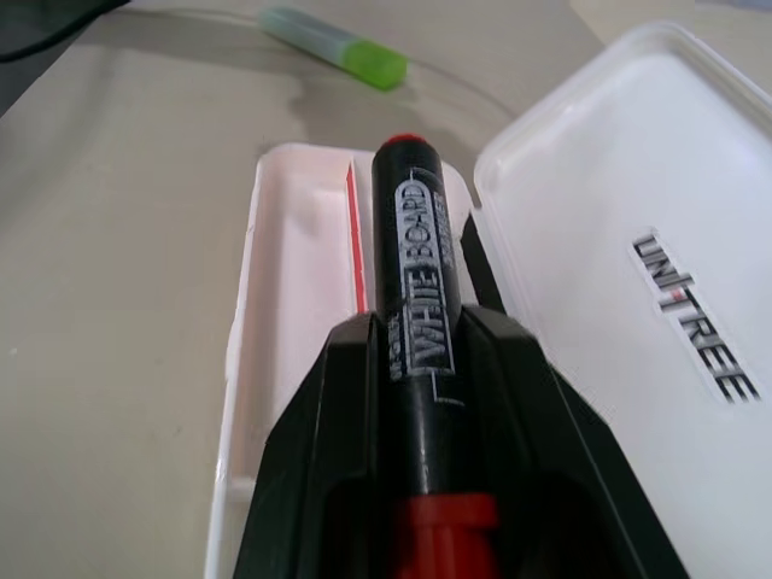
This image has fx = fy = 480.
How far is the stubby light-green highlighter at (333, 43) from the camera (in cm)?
29.3
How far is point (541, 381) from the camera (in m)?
0.07
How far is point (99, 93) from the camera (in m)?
0.25
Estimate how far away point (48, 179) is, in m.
0.21
